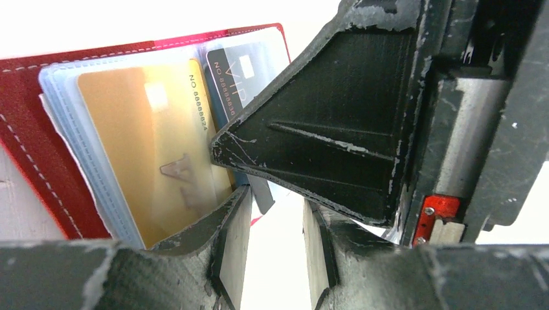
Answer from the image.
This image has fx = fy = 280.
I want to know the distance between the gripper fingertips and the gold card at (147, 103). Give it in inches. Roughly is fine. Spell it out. three inches
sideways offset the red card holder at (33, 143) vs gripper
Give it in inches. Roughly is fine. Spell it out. left three inches
